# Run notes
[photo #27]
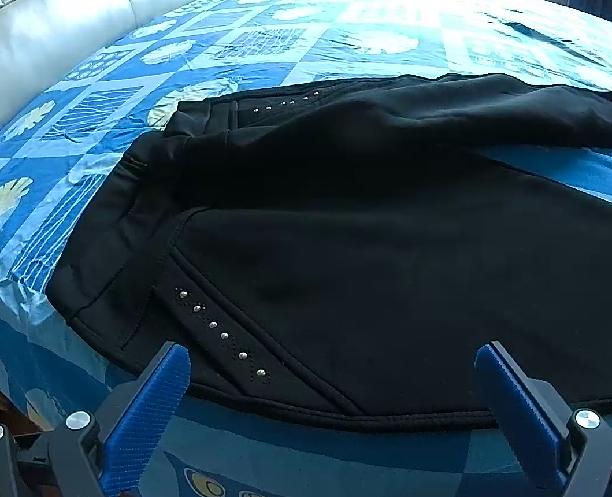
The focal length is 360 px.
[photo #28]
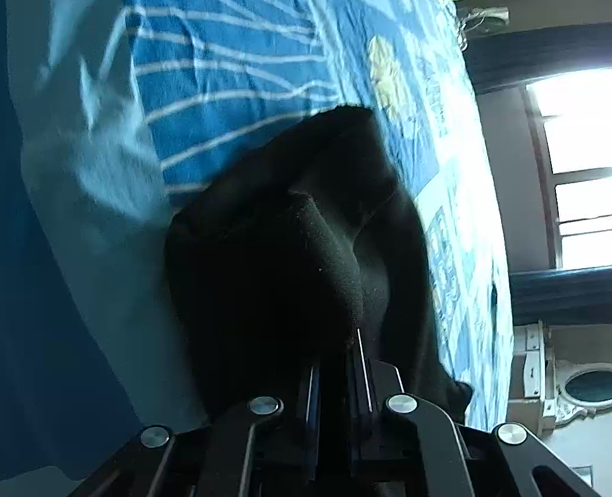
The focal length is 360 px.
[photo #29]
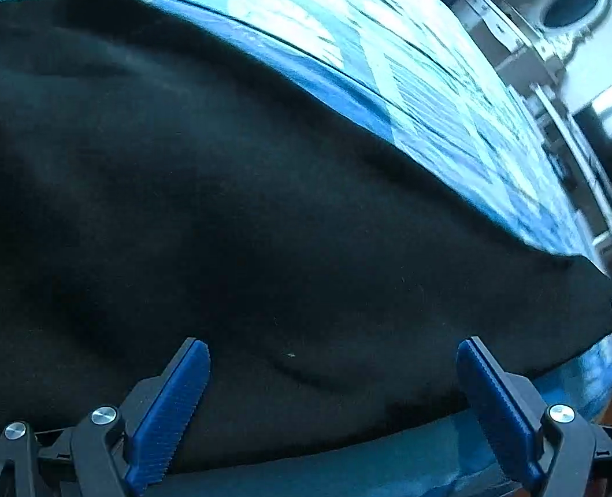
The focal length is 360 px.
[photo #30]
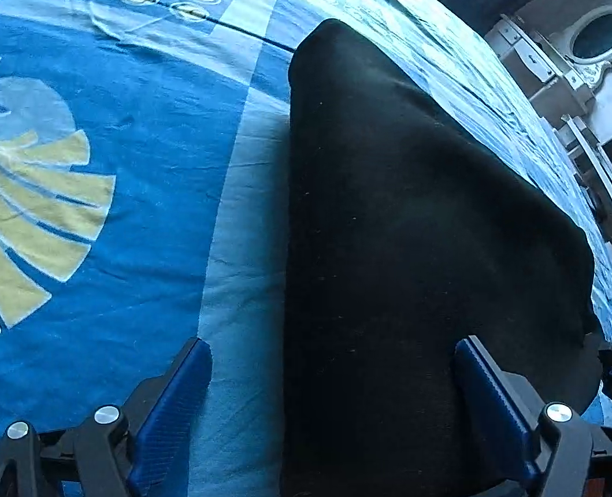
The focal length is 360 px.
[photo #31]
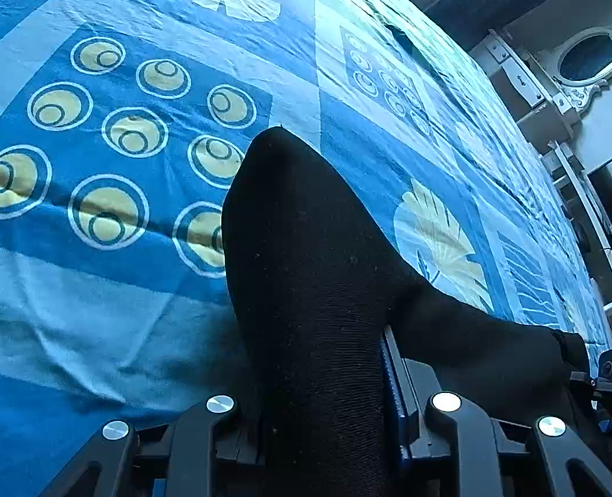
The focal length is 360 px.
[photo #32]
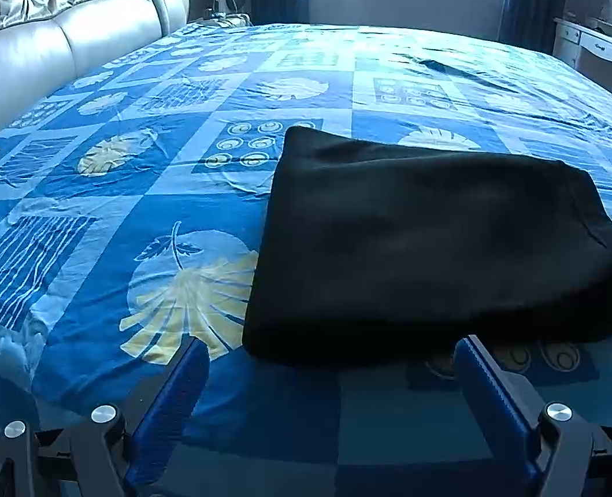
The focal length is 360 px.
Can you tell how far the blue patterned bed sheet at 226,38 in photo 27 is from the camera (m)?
Approx. 0.622 metres.
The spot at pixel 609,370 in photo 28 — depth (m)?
Approx. 2.146 metres.
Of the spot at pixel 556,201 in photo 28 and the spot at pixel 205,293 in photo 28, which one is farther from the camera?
The spot at pixel 556,201 in photo 28.
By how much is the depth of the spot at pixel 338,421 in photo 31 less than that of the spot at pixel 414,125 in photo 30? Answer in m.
0.082 metres.
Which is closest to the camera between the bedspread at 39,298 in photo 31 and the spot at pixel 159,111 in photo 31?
The bedspread at 39,298 in photo 31.
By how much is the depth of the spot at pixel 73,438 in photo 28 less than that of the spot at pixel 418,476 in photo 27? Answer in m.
0.068 metres.
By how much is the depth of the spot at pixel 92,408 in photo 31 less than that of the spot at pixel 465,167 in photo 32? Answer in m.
0.166 metres.
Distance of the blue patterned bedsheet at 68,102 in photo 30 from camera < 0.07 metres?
No.
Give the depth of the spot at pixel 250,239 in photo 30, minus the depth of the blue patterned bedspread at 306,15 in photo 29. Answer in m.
-0.166 metres.
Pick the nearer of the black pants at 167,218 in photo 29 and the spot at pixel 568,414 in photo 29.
The spot at pixel 568,414 in photo 29.
